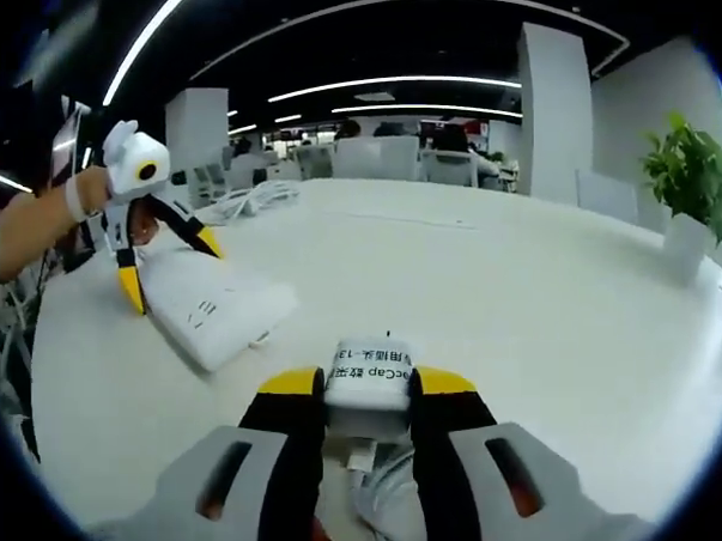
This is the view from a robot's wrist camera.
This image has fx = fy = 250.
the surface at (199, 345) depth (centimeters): 12.7
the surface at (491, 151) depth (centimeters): 429.3
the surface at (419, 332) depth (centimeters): 17.0
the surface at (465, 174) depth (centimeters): 155.0
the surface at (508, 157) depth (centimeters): 419.8
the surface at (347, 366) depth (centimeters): 9.7
